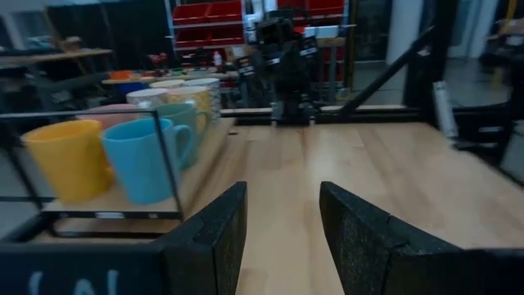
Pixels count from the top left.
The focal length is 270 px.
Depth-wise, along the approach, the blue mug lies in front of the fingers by 26.2 cm.
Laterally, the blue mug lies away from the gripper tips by 20.8 cm left.
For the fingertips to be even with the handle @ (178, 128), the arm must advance 27.7 cm.
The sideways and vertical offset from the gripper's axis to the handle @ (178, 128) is 13.5 cm left and 4.6 cm down.
